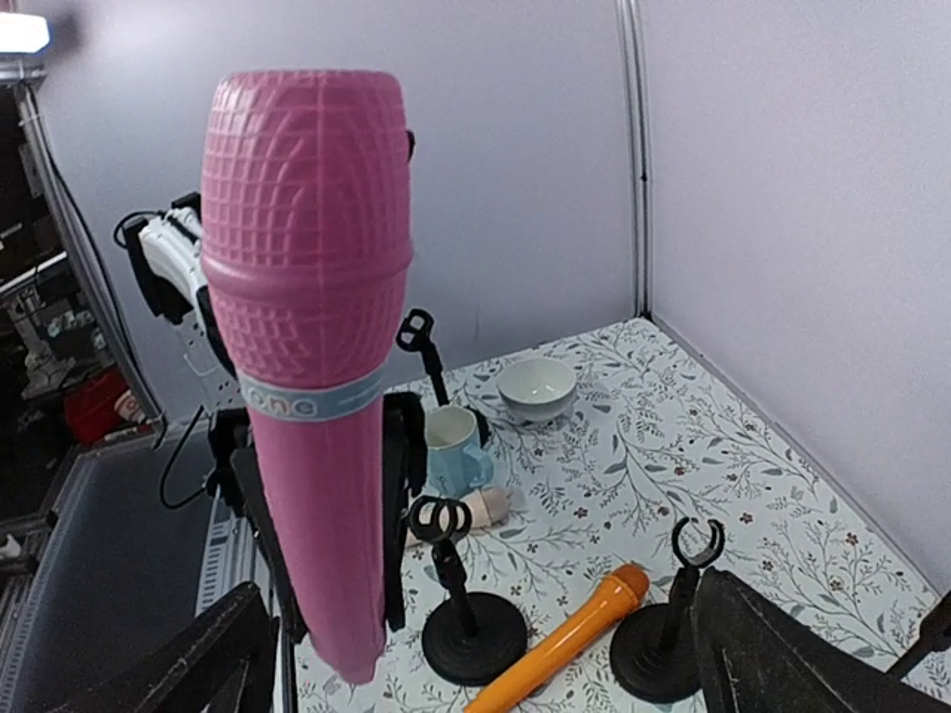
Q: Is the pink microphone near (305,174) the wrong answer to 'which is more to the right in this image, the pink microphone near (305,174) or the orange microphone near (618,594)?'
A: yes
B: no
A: A
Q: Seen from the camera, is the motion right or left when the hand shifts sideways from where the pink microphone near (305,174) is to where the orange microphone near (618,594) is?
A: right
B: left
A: A
